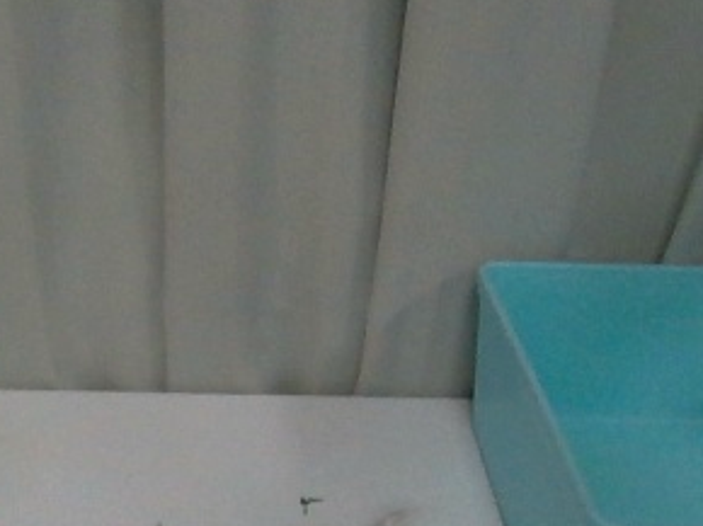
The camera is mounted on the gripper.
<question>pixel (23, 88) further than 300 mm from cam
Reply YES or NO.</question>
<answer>YES</answer>
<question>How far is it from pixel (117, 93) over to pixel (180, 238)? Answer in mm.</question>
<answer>86</answer>
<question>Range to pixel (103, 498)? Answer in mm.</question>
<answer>500</answer>
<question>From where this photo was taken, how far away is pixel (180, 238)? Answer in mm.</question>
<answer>537</answer>
